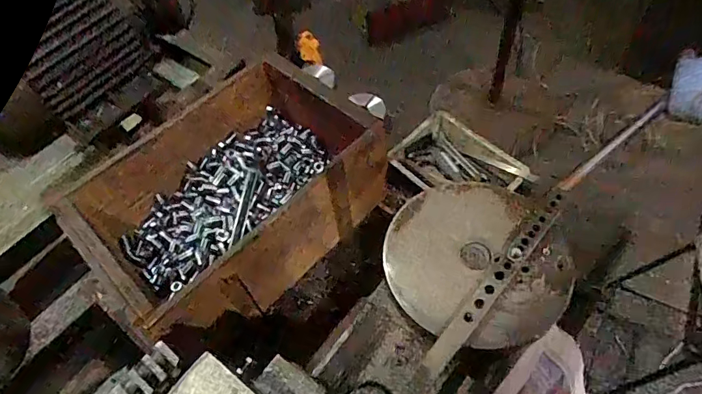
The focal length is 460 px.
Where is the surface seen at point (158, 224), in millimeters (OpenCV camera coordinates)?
(-270, 39, 648)

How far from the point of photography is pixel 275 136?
0.694 m

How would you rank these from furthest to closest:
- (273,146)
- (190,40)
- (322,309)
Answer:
(190,40) > (273,146) > (322,309)

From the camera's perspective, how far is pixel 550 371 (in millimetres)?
524

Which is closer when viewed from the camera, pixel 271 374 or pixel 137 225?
pixel 271 374

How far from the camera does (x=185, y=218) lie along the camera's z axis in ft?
2.082

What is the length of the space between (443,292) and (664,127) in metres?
0.406

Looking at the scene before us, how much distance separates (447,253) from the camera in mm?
485

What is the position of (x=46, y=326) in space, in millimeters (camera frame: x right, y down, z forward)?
(-426, 182, 645)

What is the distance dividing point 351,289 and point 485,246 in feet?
0.706

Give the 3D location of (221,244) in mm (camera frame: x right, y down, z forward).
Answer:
(-174, 64, 616)

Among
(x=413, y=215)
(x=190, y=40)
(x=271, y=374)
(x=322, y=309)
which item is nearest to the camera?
(x=271, y=374)

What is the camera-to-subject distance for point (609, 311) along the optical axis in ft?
3.949

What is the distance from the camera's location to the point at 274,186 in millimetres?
641

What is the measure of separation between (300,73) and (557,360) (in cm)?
48.2

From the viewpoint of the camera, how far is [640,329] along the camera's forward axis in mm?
1207

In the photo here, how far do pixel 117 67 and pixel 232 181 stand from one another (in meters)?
0.269

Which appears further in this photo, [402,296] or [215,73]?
[215,73]

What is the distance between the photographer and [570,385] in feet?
1.840

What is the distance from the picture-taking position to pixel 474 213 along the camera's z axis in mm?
505

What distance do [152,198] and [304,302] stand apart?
25.8cm

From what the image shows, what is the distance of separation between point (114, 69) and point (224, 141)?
0.674 ft

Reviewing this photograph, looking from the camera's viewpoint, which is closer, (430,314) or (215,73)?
(430,314)
